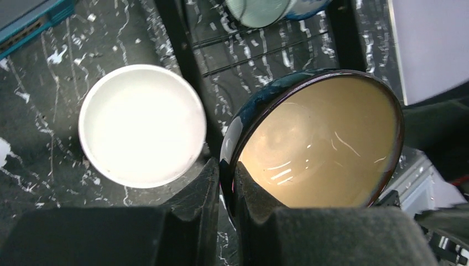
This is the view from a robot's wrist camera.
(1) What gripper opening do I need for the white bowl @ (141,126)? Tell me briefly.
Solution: 4.5 in
